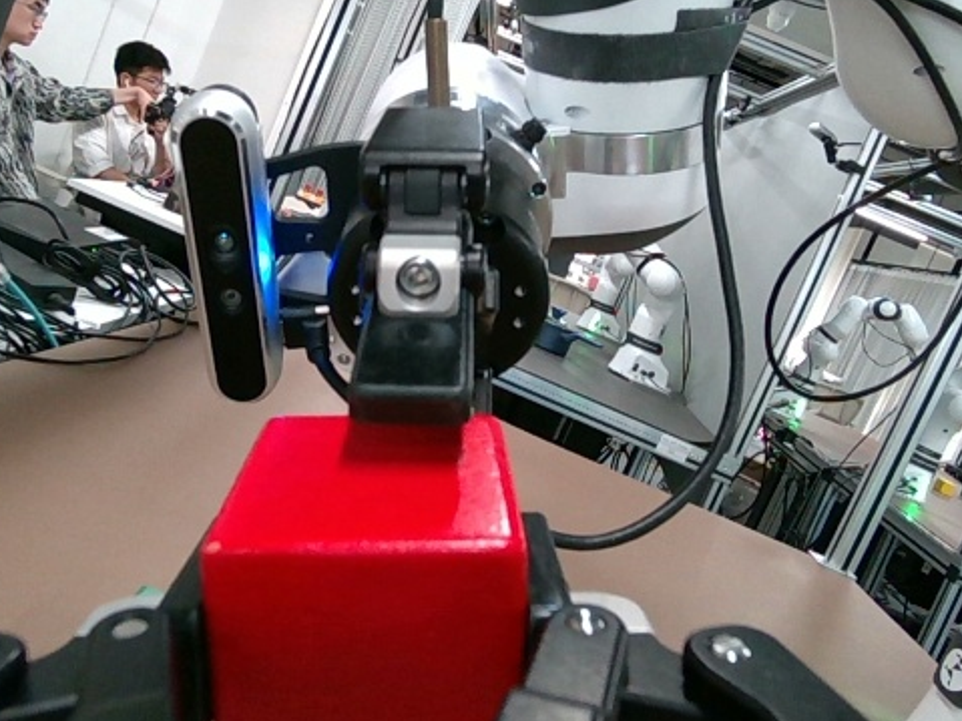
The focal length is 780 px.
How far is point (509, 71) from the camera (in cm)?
39.3
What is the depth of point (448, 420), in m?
0.142
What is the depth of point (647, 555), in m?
1.122
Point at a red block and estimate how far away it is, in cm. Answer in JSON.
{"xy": [364, 551], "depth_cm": 11.5}
